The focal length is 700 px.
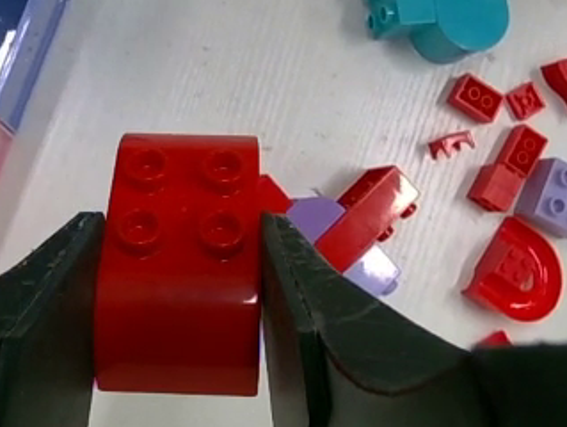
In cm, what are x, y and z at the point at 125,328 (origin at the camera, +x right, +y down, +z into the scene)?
(-3.0, 2.2, 13.1)

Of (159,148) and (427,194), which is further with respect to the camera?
(427,194)

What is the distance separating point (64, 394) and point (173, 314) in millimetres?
28

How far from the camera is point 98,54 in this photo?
12.79 inches

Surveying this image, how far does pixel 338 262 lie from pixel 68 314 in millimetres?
220

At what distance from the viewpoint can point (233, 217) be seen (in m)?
0.14

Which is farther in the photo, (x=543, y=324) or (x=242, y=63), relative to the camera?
(x=543, y=324)

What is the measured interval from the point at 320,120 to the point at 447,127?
0.07m

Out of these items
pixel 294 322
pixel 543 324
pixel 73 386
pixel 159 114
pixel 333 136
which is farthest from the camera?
pixel 543 324

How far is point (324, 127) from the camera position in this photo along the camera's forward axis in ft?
1.16

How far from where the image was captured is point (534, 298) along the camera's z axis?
367 mm

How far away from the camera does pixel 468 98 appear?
0.36 meters

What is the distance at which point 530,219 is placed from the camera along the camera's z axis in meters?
0.37

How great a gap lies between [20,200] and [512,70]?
26.3cm

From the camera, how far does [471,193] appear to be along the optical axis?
0.37 m

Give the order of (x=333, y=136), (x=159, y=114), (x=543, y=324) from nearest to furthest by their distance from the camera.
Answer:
(x=159, y=114) < (x=333, y=136) < (x=543, y=324)

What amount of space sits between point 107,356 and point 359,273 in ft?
0.68

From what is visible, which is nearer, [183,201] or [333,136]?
[183,201]

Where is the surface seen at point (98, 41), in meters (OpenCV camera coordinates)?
(-0.090, -0.083, 0.325)

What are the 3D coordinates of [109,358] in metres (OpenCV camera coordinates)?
(-0.033, 0.028, 0.133)

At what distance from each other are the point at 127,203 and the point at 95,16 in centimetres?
21.4

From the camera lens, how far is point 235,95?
34.2cm

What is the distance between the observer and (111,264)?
0.436ft
